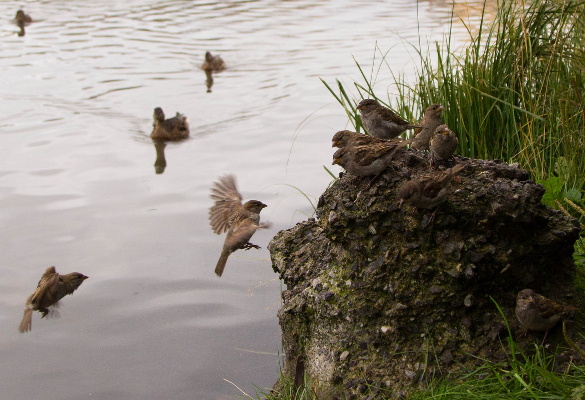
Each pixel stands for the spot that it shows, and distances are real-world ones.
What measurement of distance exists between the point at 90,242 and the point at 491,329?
486cm

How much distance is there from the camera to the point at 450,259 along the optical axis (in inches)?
149

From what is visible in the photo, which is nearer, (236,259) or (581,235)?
(581,235)

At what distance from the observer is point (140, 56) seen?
14648 mm

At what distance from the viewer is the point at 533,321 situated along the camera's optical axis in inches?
139

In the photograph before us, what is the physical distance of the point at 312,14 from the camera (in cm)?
1916

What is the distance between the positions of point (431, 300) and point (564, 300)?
38.7 inches

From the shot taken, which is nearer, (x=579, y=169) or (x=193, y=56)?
(x=579, y=169)

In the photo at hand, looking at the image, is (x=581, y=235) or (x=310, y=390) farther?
(x=581, y=235)

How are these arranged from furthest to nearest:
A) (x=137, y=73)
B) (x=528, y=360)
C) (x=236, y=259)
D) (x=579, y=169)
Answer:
(x=137, y=73), (x=236, y=259), (x=579, y=169), (x=528, y=360)

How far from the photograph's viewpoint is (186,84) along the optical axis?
13.5 meters

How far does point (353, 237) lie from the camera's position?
4.06 meters

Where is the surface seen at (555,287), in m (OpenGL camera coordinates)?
(1.86, -0.62, -4.04)

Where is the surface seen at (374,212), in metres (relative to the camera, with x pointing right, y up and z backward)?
(0.56, -0.09, -3.90)

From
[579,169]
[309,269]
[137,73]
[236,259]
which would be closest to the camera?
[309,269]

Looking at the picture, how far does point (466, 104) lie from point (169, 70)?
9.65m

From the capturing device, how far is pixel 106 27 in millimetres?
17422

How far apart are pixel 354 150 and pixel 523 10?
12.0 feet

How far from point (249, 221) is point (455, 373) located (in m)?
2.92

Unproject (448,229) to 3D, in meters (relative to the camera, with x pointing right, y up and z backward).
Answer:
(1.04, -0.20, -3.82)

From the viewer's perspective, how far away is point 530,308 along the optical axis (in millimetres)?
3520

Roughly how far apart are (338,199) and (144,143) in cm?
694

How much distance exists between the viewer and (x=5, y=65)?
45.1ft
